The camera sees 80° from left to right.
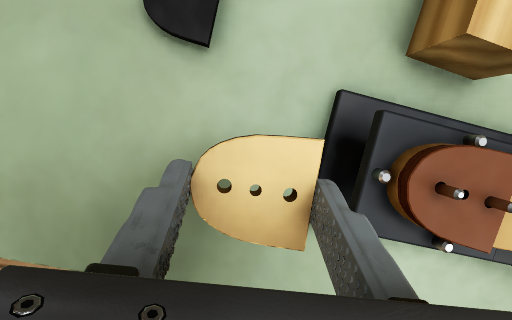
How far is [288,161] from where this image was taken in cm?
14.5

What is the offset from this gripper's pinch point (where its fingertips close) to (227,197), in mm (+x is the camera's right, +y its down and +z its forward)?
(-12, 4, -8)

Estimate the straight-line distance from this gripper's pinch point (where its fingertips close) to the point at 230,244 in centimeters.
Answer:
14.1

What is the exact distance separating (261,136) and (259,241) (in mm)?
51

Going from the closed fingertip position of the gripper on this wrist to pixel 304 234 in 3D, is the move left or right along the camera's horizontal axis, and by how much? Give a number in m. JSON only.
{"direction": "right", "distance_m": 0.026}

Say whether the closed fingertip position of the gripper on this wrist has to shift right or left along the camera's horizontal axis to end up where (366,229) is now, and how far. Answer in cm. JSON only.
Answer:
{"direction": "right", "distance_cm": 4.4}

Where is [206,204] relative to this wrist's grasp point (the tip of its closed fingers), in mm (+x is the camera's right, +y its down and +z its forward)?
(-22, 8, -8)

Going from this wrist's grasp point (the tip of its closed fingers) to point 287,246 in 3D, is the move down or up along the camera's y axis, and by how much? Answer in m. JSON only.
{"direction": "down", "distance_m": 0.029}

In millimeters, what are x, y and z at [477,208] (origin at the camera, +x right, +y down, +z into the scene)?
(126, 28, 174)

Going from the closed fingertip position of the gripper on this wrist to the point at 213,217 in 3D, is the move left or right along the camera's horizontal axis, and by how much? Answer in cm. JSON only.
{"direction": "left", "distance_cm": 1.8}

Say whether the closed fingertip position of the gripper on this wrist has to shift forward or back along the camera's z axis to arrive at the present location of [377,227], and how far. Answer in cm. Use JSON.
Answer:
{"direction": "forward", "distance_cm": 4.3}

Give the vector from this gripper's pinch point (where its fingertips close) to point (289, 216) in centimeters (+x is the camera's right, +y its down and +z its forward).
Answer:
(1.8, 1.4, -0.3)

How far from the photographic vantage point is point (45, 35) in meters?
0.24

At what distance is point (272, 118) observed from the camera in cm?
26.6

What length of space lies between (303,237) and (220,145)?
0.06 metres

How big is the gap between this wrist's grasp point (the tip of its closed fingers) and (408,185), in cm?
8.8

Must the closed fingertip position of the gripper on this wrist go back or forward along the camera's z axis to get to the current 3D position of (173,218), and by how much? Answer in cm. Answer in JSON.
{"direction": "back", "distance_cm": 4.8}

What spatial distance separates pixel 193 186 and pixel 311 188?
0.185 feet

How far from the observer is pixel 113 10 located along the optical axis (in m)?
0.24

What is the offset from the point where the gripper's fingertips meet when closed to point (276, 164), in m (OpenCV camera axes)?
(0.012, -0.011, -0.007)
